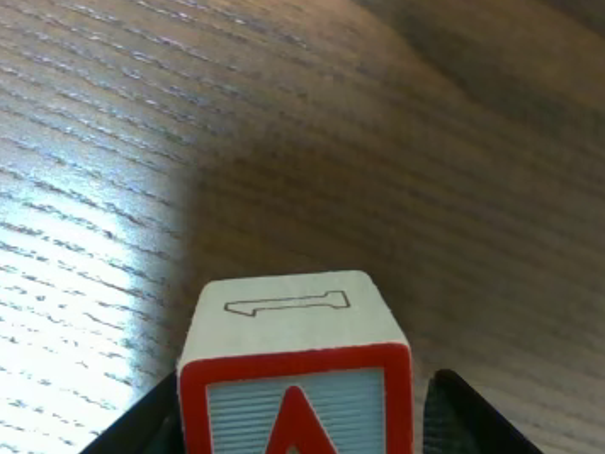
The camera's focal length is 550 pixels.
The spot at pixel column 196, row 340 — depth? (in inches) 3 in
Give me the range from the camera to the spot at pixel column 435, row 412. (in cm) 9 cm
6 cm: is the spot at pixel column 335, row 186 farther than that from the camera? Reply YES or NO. YES
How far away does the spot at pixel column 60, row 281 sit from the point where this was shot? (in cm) 9 cm
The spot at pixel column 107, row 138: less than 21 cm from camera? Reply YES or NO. YES
